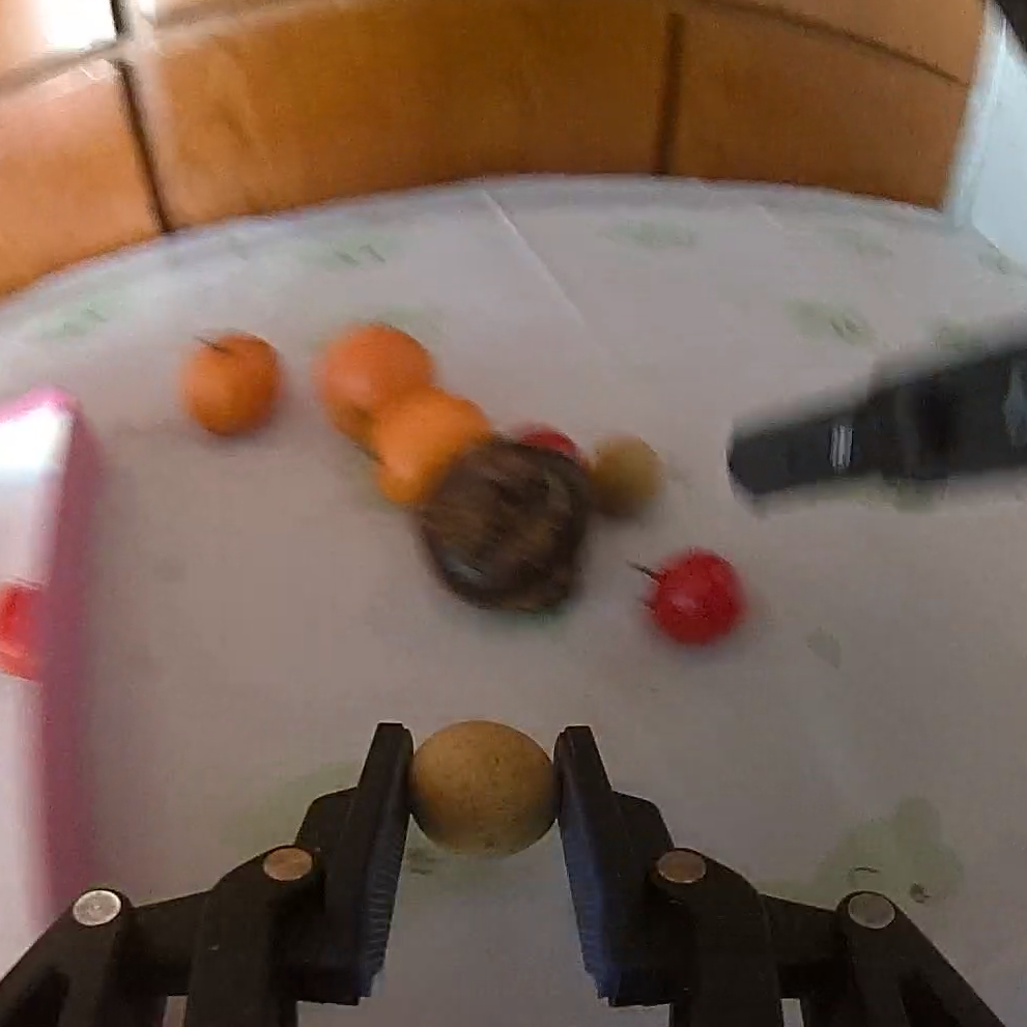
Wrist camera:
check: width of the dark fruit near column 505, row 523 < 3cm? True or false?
false

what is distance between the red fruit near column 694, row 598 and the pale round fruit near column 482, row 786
Best guess: 9.3cm.

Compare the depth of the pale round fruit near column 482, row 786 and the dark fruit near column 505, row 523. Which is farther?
The more distant is the dark fruit.

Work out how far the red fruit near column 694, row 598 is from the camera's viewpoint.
It's about 16.4cm away.

